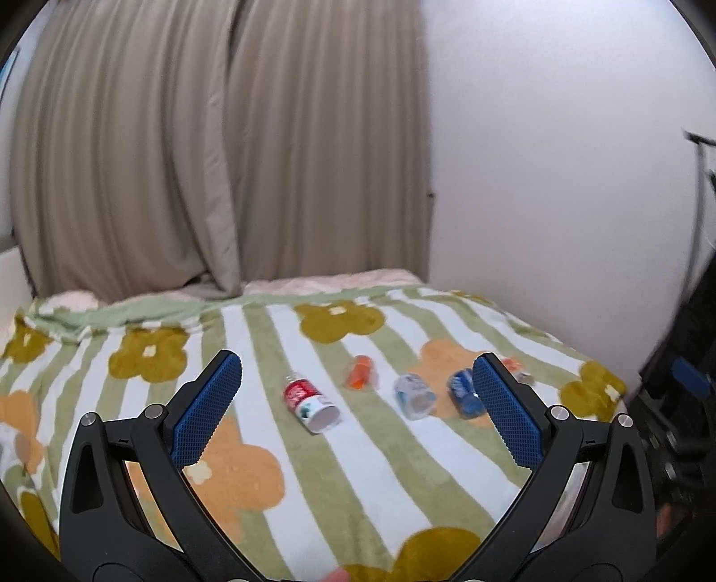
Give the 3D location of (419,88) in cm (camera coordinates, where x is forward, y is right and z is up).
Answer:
(94.9, 26.6, 85.5)

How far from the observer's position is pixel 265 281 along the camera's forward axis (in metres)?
1.09

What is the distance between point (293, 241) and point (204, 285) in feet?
1.31

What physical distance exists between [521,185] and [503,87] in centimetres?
36.9

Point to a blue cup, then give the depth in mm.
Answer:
(466, 396), 466 mm

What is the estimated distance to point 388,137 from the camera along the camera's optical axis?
101.6 cm

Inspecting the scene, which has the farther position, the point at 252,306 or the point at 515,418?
the point at 252,306

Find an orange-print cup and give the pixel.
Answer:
[515, 370]

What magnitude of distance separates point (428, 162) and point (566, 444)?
1.20 m

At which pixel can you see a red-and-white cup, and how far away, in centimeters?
(311, 401), 43.4 centimeters

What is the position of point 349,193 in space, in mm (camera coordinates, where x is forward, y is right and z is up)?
(1062, -34, 372)

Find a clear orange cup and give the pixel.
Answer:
(359, 378)

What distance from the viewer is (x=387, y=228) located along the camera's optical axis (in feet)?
3.75

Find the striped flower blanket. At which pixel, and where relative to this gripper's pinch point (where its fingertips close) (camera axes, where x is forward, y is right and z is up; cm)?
(367,466), offset (24.9, 1.6, -25.9)

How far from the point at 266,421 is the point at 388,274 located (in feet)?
2.84

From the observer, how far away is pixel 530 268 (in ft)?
2.52

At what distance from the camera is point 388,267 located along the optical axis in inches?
47.79

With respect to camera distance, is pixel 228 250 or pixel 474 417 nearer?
pixel 474 417

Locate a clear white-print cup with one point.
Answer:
[414,396]

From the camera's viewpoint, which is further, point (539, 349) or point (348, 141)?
point (348, 141)

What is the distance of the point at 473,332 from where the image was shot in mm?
742

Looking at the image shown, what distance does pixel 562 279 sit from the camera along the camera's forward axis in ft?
2.19

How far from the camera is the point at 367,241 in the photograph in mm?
1167
